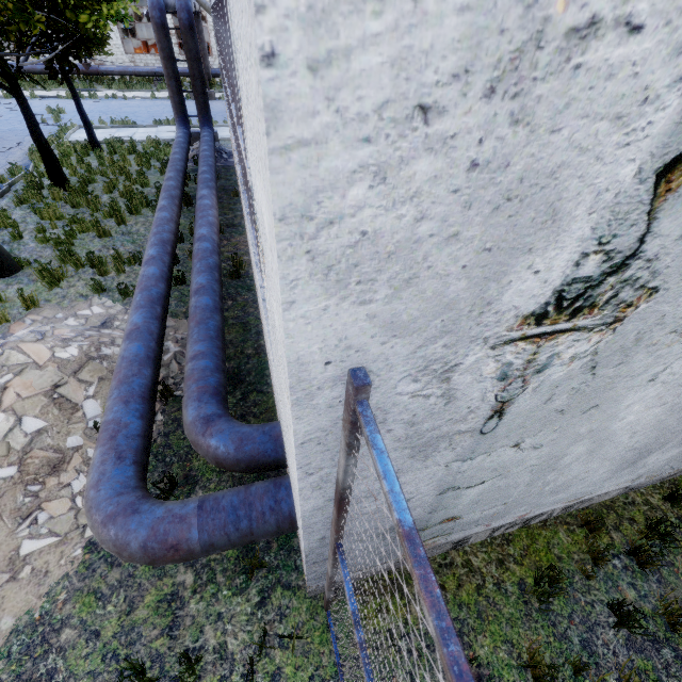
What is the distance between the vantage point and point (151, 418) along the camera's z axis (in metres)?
4.47

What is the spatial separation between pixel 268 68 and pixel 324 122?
15 cm

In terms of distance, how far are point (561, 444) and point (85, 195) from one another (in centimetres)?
1400

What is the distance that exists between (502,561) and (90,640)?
4.82 m

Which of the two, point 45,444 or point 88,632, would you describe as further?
point 45,444

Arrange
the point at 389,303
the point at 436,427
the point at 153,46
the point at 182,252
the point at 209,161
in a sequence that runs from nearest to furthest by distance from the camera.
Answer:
the point at 389,303, the point at 436,427, the point at 182,252, the point at 209,161, the point at 153,46

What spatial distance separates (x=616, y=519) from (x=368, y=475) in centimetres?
488

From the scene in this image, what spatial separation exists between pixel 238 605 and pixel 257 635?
370 millimetres

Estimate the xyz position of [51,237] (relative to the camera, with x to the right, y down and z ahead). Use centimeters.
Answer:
(-831, -298, 980)

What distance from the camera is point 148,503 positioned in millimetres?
3514

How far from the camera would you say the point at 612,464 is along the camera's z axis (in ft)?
11.9

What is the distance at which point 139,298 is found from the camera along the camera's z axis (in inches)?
231

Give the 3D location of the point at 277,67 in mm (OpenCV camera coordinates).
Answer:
(-125, -538, 671)

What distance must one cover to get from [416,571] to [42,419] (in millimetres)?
5986

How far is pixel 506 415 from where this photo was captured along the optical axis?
2.06 m

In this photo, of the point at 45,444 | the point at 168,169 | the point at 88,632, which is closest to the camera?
the point at 88,632

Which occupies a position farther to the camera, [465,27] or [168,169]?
[168,169]

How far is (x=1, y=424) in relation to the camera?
15.2 feet

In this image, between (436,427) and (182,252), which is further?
(182,252)

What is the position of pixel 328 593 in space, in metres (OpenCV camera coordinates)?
(-0.12, 2.39, 3.24)

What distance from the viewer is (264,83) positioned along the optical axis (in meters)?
0.68

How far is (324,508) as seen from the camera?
90.0 inches

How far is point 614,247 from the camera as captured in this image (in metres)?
1.30
